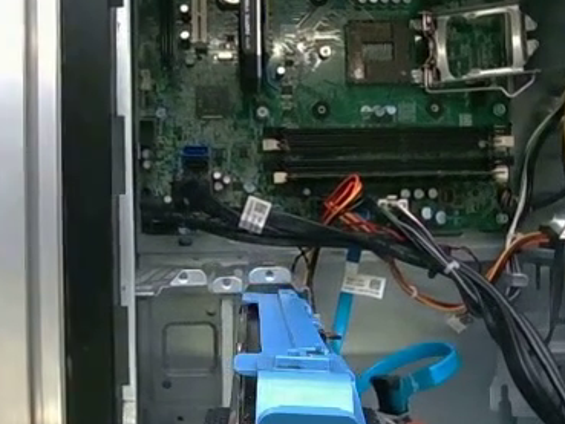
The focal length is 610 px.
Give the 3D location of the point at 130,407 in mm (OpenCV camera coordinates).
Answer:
(-61, 79, 243)

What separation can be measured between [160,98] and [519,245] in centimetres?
24.6

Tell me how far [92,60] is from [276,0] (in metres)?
0.197

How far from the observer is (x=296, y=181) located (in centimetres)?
39.1

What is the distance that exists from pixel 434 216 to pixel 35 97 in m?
0.280

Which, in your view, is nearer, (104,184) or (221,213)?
(104,184)

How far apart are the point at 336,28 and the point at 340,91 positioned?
0.042m

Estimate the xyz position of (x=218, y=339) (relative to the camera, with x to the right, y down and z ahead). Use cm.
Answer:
(-4.3, 8.5, 40.7)

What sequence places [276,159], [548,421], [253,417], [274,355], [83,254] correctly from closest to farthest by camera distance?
1. [253,417]
2. [274,355]
3. [83,254]
4. [548,421]
5. [276,159]

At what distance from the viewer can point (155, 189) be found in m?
0.390

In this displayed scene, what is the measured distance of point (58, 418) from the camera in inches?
15.94

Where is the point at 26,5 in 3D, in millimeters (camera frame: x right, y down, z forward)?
(-177, -143, 407)

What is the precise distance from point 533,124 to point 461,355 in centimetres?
16.5

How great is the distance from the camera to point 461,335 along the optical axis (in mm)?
423

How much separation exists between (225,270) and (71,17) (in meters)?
0.201

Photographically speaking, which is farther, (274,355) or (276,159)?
(276,159)

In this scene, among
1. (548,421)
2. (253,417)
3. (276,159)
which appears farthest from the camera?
(276,159)

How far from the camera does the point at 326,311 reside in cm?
41.3

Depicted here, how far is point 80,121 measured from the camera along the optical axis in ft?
0.766

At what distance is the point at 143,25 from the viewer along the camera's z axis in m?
0.393

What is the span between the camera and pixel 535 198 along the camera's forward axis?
42.1 cm

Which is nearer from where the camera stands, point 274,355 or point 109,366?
point 274,355

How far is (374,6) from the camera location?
0.403 meters
